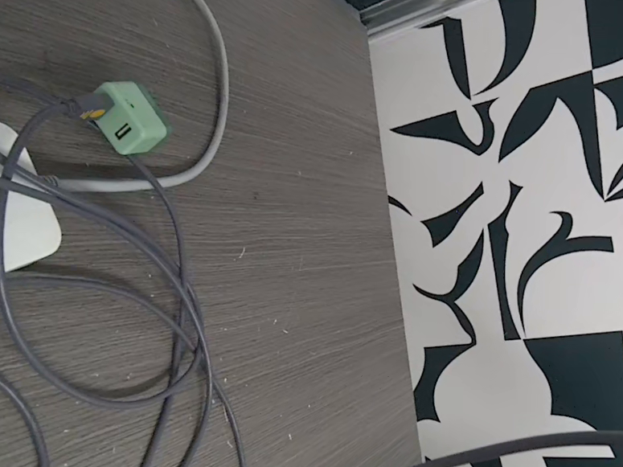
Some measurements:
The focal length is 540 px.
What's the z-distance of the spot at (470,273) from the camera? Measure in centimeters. 80.5 cm
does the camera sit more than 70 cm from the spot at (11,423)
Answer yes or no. No
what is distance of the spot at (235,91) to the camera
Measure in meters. 0.557 m
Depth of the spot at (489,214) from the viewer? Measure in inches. 31.1 in
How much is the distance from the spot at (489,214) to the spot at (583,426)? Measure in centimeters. 31.9 cm
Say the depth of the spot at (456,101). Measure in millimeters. 825 mm
